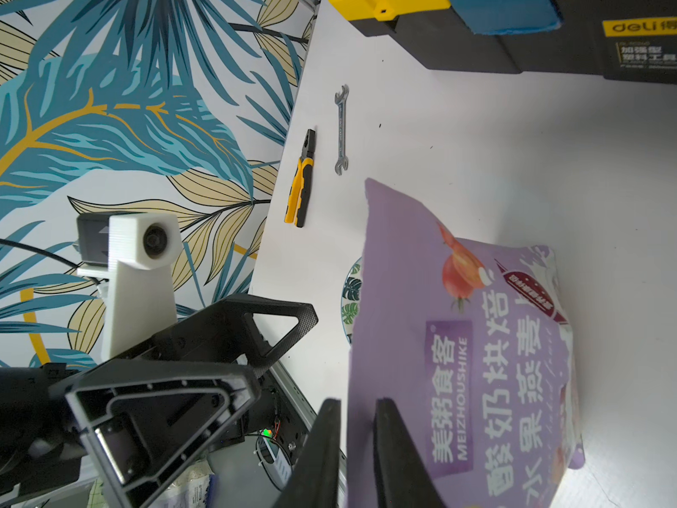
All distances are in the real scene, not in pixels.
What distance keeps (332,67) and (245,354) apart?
50.4cm

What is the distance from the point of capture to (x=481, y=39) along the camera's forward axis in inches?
9.23

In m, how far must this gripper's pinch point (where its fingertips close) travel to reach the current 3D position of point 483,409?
0.066

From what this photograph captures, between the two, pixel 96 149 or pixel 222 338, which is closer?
pixel 222 338

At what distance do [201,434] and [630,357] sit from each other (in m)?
0.290

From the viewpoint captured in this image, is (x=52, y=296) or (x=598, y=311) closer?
(x=598, y=311)

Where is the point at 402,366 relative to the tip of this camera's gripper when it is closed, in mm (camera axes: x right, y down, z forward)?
(16, -13, 3)

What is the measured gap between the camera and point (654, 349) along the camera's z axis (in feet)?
0.623

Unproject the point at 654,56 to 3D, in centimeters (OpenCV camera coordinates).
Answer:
(20.7, -12.1, 17.1)

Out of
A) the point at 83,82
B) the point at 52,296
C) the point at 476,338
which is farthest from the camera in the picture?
the point at 52,296

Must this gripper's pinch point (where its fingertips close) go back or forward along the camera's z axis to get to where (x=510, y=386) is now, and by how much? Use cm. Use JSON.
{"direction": "forward", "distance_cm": 4.0}

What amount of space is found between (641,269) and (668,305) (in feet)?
0.088

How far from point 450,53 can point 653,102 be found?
0.174 m

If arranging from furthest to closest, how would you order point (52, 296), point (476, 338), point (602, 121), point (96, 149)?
point (52, 296)
point (96, 149)
point (602, 121)
point (476, 338)

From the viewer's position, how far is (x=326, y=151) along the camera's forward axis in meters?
0.527

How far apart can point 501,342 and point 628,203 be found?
0.179 meters

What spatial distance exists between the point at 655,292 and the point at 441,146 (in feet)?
0.765

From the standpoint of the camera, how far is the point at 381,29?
0.275 meters

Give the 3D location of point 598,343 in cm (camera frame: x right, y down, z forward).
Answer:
(20.7, 6.6, 21.3)

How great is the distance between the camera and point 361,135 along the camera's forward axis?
1.495 feet

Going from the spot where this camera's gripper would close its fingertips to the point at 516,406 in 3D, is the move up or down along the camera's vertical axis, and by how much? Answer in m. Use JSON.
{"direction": "down", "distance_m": 0.021}

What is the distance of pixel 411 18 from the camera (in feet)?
0.792

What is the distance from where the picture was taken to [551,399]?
0.505 ft

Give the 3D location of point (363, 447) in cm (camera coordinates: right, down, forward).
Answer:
(0.8, 5.3, 8.4)

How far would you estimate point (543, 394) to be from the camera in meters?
0.150

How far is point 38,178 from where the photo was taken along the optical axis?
513 millimetres

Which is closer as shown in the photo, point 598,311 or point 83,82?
point 598,311
